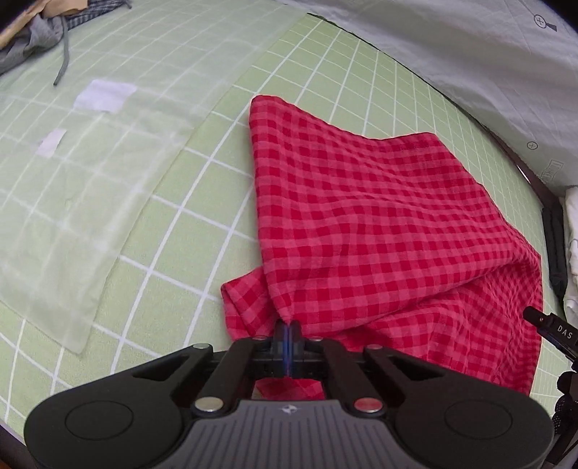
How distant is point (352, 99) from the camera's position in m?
0.27

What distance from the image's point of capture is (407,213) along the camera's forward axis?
20.5 cm

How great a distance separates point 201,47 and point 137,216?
0.717 feet

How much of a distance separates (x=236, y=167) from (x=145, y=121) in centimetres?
8.9

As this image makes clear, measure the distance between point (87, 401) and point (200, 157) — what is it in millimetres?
179

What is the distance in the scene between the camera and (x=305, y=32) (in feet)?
0.95

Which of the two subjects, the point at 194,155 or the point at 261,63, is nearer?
the point at 194,155

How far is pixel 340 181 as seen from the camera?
20.8 centimetres

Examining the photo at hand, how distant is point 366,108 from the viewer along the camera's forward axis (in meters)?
0.27

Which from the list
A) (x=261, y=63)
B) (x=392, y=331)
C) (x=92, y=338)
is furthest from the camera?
(x=261, y=63)

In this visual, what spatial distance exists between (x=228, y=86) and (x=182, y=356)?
23.9cm

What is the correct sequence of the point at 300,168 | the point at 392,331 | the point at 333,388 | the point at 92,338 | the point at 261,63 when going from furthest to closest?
1. the point at 261,63
2. the point at 300,168
3. the point at 392,331
4. the point at 92,338
5. the point at 333,388

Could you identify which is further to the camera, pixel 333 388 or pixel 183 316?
pixel 183 316

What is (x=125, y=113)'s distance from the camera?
17.1 centimetres

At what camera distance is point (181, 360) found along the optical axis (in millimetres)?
84

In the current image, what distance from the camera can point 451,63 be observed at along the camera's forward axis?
32.9 centimetres

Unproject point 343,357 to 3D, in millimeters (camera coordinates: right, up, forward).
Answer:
(19, -31, 88)

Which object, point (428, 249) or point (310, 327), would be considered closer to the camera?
point (310, 327)

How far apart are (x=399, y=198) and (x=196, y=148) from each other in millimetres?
174

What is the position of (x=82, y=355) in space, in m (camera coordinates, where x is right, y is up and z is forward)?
(-0.127, -0.055, 0.126)

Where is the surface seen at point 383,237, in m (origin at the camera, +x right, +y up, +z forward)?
(0.070, 0.021, 0.191)

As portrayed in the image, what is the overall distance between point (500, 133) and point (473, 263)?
0.43 m

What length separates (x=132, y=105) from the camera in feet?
0.57
